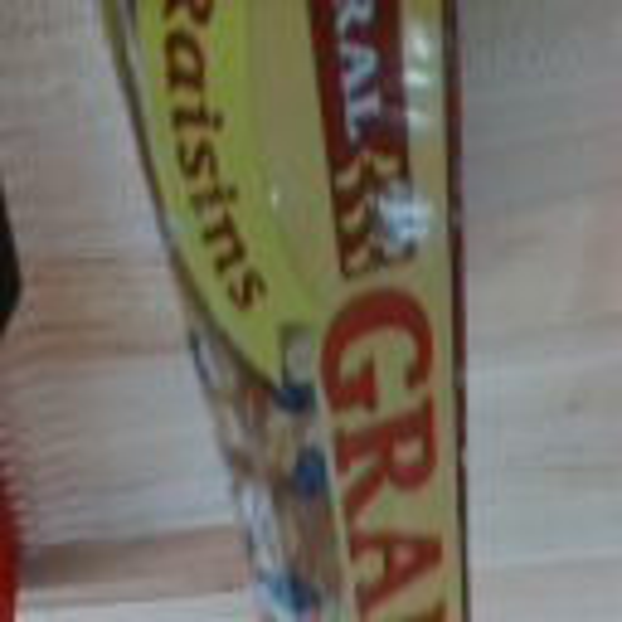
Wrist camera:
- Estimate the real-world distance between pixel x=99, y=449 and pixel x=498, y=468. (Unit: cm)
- Approximately 17.4 cm.
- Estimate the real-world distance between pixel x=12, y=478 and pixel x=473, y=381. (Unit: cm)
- Approximately 20.1 cm.
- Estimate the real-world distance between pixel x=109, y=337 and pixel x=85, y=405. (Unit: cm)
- Approximately 2.9 cm.
